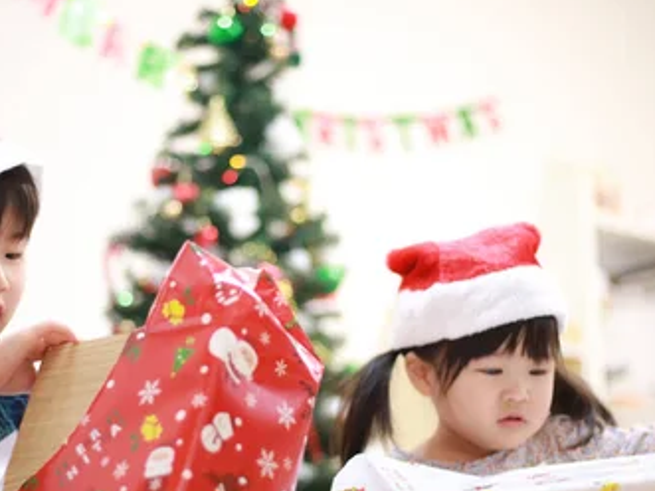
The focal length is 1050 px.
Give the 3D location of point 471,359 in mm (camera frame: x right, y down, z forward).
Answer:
(198, 157, 1445)

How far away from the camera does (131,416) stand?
83 centimetres

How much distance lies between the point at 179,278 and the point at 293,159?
52.1 inches

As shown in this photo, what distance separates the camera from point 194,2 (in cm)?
280

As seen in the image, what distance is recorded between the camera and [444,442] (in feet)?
4.85

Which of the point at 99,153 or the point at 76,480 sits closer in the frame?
the point at 76,480

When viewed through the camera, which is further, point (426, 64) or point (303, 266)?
point (426, 64)

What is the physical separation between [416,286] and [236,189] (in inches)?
27.2

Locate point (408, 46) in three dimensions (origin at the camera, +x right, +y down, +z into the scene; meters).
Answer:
(0.25, -0.61, 3.28)

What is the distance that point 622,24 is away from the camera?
3.91 m

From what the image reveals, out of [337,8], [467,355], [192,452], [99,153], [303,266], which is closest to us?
[192,452]

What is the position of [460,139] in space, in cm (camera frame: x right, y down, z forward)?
(41, -33, 333)

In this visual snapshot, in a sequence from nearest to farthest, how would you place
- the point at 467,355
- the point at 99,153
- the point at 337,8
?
the point at 467,355 → the point at 99,153 → the point at 337,8

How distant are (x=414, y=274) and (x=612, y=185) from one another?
202 centimetres

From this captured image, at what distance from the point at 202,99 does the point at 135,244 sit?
34 centimetres

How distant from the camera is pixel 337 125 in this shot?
3.03 metres

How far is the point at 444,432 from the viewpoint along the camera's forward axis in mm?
1486

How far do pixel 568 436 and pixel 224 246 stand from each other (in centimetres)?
84

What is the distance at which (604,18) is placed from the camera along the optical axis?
3859mm

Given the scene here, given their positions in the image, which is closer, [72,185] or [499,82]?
[72,185]

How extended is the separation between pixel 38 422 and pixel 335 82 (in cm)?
227

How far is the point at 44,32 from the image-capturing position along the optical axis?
8.18 ft

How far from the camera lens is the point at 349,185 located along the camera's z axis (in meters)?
3.05
